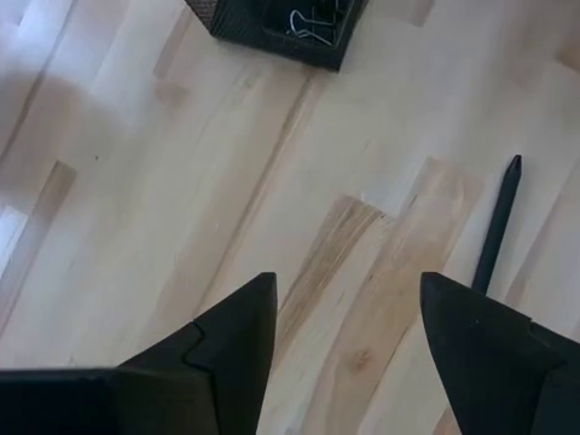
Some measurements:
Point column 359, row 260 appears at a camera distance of 10.7 in.
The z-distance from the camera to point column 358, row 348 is 10.6 in.
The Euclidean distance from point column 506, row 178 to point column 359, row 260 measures 4.4 in.
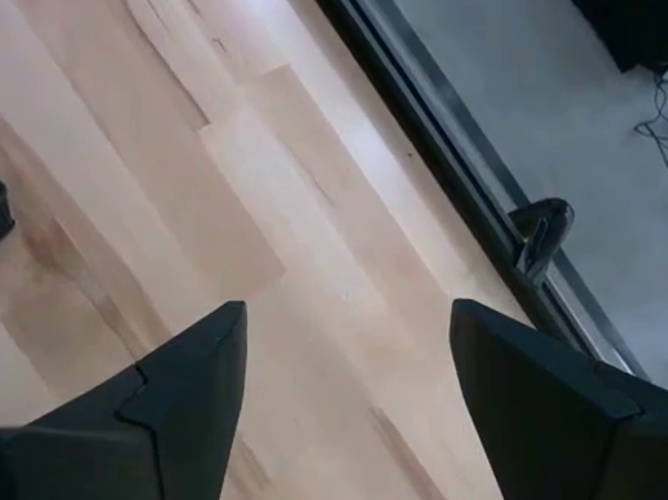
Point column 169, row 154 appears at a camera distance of 10.8 in.
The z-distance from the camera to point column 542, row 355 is 3.1 in.
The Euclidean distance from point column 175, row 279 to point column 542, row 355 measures 8.4 in.
